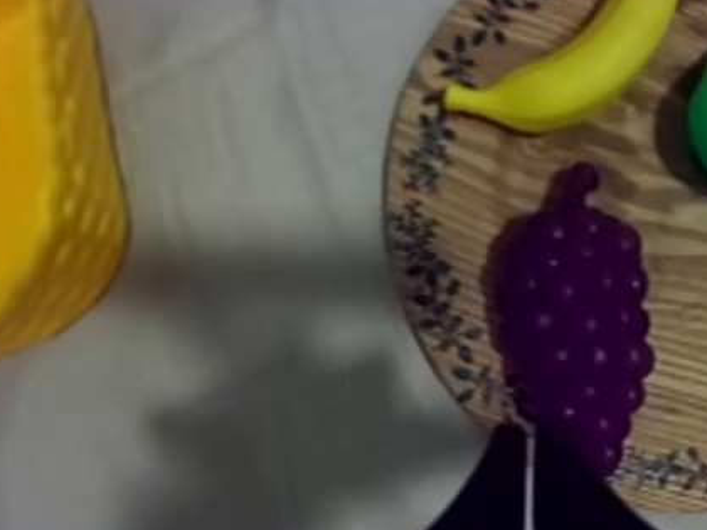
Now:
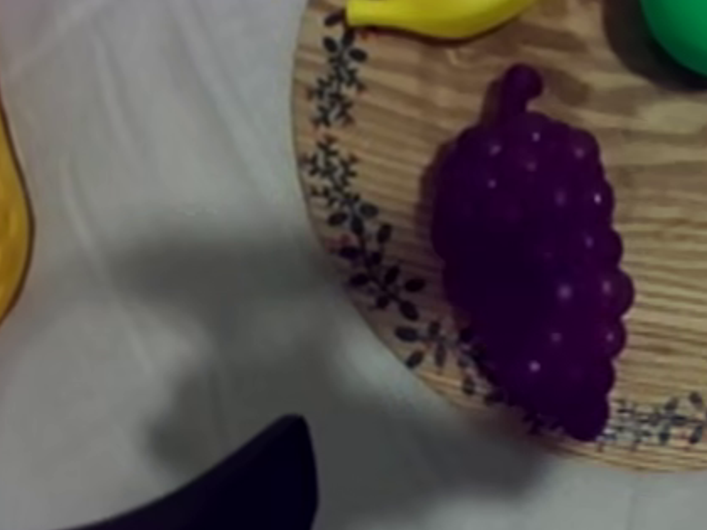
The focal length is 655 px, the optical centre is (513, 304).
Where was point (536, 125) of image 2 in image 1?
[593, 219]
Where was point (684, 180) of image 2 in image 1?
[703, 271]
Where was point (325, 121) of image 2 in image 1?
[414, 187]
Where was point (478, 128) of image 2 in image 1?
[544, 212]
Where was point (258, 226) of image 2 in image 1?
[343, 266]
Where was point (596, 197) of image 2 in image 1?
[634, 283]
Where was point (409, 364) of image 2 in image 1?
[460, 399]
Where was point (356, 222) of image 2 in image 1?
[430, 275]
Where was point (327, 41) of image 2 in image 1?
[422, 117]
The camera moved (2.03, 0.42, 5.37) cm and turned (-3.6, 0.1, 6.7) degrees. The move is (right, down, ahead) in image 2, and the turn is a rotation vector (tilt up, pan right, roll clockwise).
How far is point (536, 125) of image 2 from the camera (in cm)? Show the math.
In image 1: (593, 219)
Lens distortion: small
Without the rotation = (593, 219) rotated by (3.6, -0.1, -6.7) degrees = (580, 168)
Disparity in x = 580 - 536 = 44 px
Pixels from centre = 580 - 513 = 67 px
Depth = (focal length * move right - pixels from centre * move ahead) / disparity = (655 * 2.03 - 67 * 5.37) / 44 = (1329.65 - 359.79) / 44 = 969.86 / 44 = 22.0 cm
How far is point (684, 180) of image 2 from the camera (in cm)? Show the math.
In image 1: (703, 271)
Lens distortion: too large to triangulate
Depth ~ 26.8 cm
